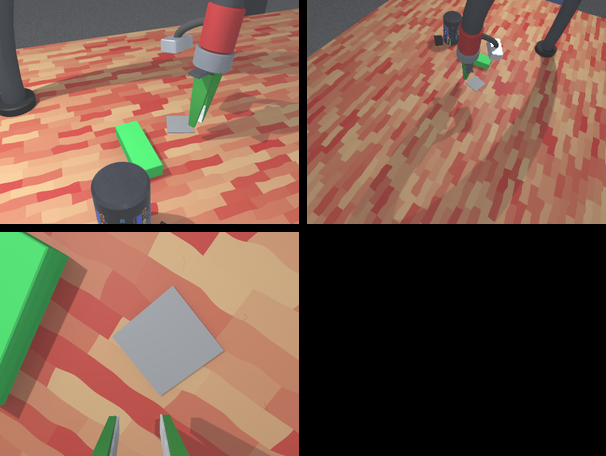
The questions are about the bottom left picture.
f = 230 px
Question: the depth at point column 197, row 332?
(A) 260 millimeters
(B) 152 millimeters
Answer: (B) 152 millimeters

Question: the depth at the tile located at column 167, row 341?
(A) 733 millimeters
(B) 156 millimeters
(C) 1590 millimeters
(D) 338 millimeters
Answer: (B) 156 millimeters

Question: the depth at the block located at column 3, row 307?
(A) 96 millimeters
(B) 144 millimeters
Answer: (B) 144 millimeters

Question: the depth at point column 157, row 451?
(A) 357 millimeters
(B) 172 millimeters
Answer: (B) 172 millimeters

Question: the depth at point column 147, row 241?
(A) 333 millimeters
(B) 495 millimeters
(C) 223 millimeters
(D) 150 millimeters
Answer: (D) 150 millimeters

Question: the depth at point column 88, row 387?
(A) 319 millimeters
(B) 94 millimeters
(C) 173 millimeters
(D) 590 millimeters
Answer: (C) 173 millimeters

